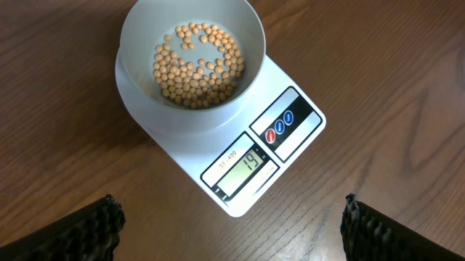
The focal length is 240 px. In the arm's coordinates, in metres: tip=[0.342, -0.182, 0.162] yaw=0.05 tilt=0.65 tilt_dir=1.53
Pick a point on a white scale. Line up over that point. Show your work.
White scale: at (235, 155)
Going straight down, the gripper lands at: (222, 190)
Gap right in the picture ≈ 0.012 m
Gap up in the picture ≈ 0.035 m
Picture right, in the arm's axes = (cos(yaw), sin(yaw)) = (cos(0.05), sin(0.05)) = (0.999, 0.050)
Picture up, in the arm's axes = (-sin(yaw), cos(yaw)) = (-0.050, 0.999)
Move = gap right × picture right + gap up × picture up = 0.012 × (0.999, 0.050) + 0.035 × (-0.050, 0.999) = (0.010, 0.036) m
Goal = tip + move = (0.342, -0.182) + (0.010, 0.036) = (0.352, -0.146) m
Length of the move = √(0.010² + 0.036²) = 0.037 m
Already lined up (within 0.02 m)? 0.037 ≥ 0.02, so no
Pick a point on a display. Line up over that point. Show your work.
Display: at (251, 162)
Going straight down, the gripper lands at: (222, 190)
Gap right in the picture ≈ 0.030 m
Gap up in the picture ≈ 0.030 m
Picture right, in the arm's axes = (cos(yaw), sin(yaw)) = (cos(0.05), sin(0.05)) = (0.999, 0.050)
Picture up, in the arm's axes = (-sin(yaw), cos(yaw)) = (-0.050, 0.999)
Move = gap right × picture right + gap up × picture up = 0.030 × (0.999, 0.050) + 0.030 × (-0.050, 0.999) = (0.028, 0.031) m
Goal = tip + move = (0.342, -0.182) + (0.028, 0.031) = (0.370, -0.151) m
Length of the move = √(0.028² + 0.031²) = 0.042 m
Already lined up (within 0.02 m)? 0.042 ≥ 0.02, so no
